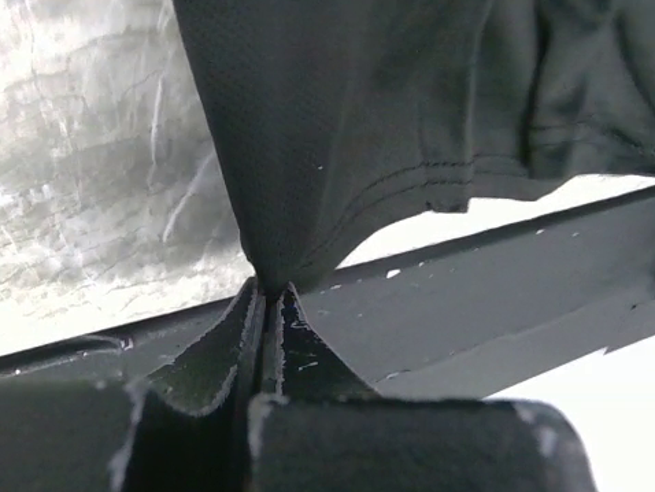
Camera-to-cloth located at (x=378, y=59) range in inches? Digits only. 6.3
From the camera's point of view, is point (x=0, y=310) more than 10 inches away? Nope
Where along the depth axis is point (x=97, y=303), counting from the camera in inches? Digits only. 6.4
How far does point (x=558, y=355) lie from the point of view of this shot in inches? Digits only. 13.0
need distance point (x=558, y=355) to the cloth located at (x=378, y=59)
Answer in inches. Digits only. 9.5
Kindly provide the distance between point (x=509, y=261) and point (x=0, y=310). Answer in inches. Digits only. 8.0
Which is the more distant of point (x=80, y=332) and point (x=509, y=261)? point (x=509, y=261)
